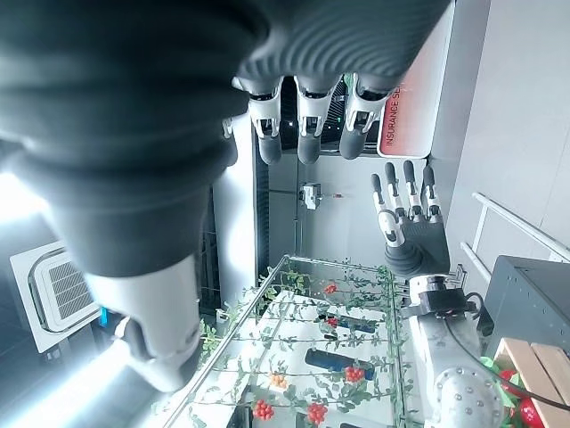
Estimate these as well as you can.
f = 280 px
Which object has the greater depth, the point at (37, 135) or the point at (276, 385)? the point at (276, 385)
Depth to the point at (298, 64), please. approximately 8.1 cm
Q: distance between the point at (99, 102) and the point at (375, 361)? approximately 172.9 cm
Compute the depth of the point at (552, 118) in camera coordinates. approximately 103.5 cm
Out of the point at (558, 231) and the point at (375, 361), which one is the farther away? the point at (375, 361)
